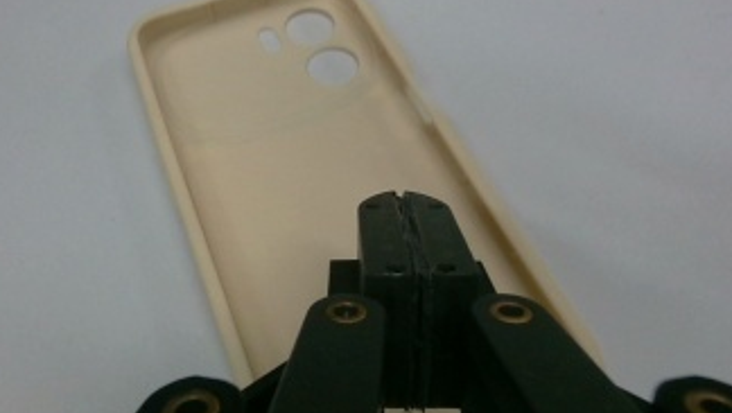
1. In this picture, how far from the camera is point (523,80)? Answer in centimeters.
Close to 16.7 cm.
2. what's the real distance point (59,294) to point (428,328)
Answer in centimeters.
About 10.4 cm apart.
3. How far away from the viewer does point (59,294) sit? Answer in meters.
Point (59,294) sits about 0.127 m away.
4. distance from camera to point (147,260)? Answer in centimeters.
Maybe 13.2 cm.
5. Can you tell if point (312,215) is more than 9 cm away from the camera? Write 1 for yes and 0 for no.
1
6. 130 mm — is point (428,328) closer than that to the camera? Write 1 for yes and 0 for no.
1
